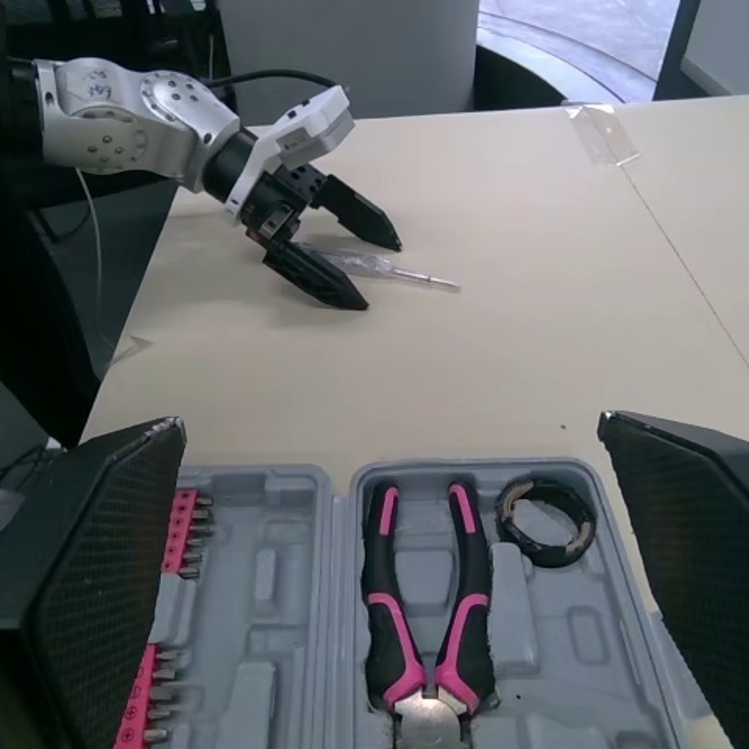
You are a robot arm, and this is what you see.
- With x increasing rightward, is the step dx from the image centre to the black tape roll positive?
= yes
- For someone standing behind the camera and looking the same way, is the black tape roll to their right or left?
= right
